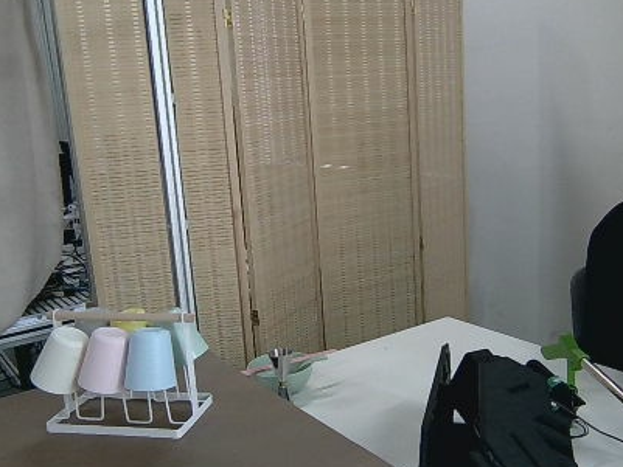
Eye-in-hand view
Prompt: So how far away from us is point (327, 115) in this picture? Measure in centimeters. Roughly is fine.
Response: About 226 centimeters.

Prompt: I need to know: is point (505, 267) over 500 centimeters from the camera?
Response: No.

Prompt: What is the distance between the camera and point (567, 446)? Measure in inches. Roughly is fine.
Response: About 38 inches.

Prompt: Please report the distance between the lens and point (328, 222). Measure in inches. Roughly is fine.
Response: About 91 inches.

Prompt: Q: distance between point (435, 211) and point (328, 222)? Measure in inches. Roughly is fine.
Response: About 19 inches.

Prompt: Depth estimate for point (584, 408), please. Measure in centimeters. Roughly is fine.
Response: About 128 centimeters.

